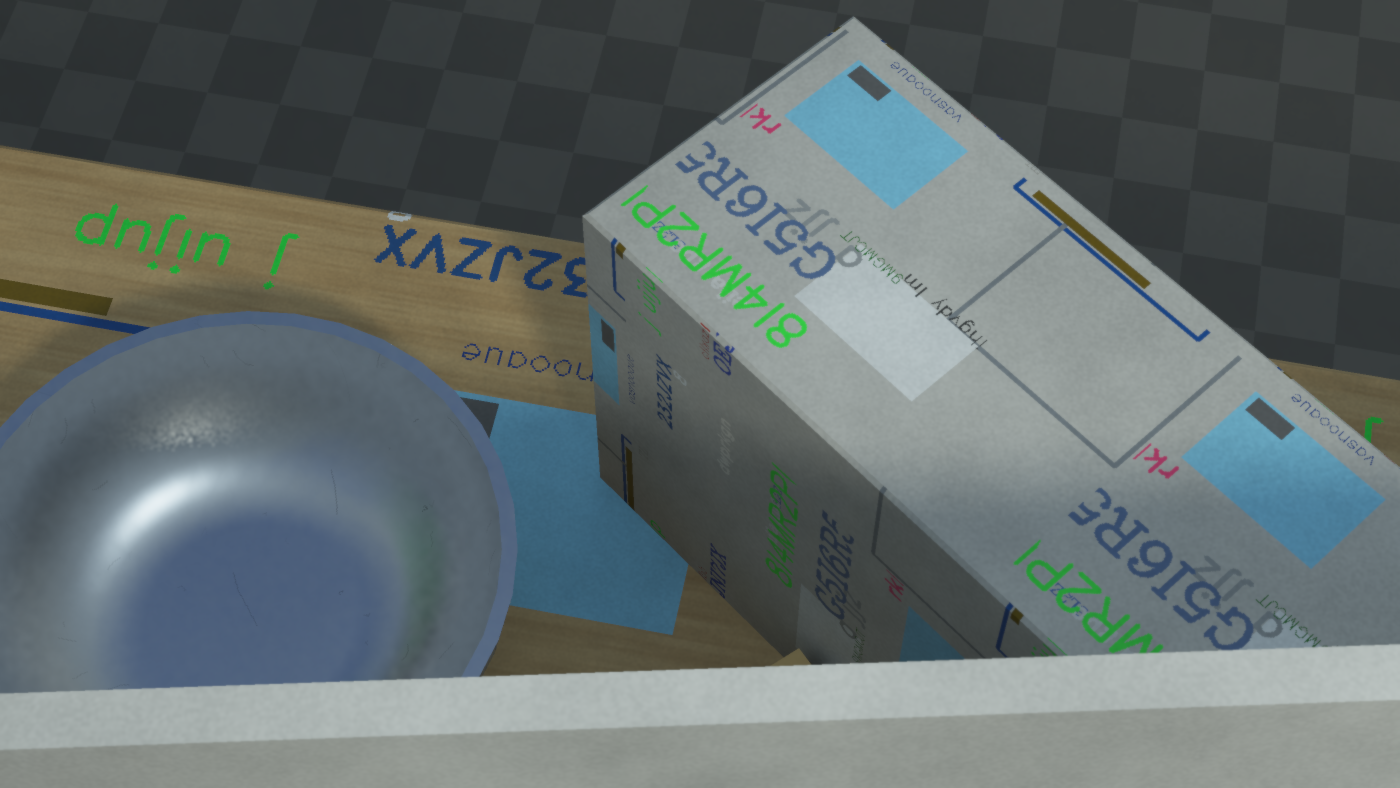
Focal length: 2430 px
**Question:** How do the spot at pixel (1080,778) and the bowl at (249,515) compare, which is closer to the camera?
**Answer:** the spot at pixel (1080,778)

**Question:** Checking: how far is the spot at pixel (592,669) from my camera right now?
**Answer:** around 48.3 centimeters

**Question:** Say the depth of the spot at pixel (1123,267).
**Answer:** around 41.6 centimeters

